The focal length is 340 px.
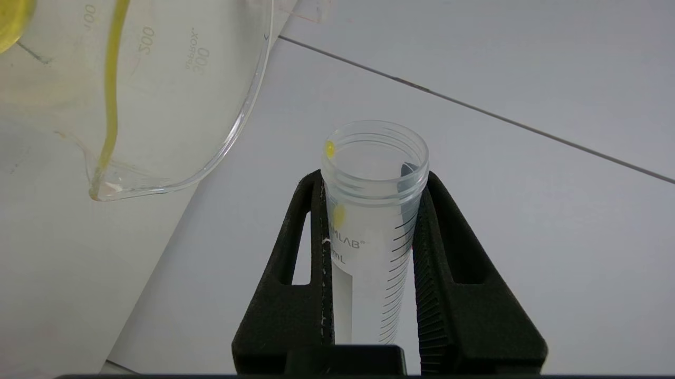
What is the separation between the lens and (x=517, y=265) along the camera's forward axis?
0.37 metres

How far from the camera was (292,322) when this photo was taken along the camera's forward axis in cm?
9.9

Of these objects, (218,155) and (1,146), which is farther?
(218,155)

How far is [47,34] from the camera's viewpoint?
155 mm

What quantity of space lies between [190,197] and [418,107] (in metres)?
0.28

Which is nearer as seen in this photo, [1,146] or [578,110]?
[1,146]

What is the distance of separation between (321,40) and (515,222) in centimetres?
31.6

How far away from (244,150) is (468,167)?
0.26 metres

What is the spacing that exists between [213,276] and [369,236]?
0.834 feet

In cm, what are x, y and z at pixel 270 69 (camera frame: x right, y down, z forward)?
(-8.4, -15.1, 41.4)

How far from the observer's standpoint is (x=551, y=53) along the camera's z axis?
432 mm

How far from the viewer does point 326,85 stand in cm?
41.4

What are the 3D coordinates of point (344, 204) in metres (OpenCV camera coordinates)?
(0.002, 0.004, 0.148)

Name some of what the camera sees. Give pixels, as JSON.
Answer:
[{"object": "clear test tube", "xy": [369, 220]}]

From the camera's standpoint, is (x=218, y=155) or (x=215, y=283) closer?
(x=215, y=283)

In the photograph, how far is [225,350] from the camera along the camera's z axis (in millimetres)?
336

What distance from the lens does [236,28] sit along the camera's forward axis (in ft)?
1.03

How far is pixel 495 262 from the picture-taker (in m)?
0.37
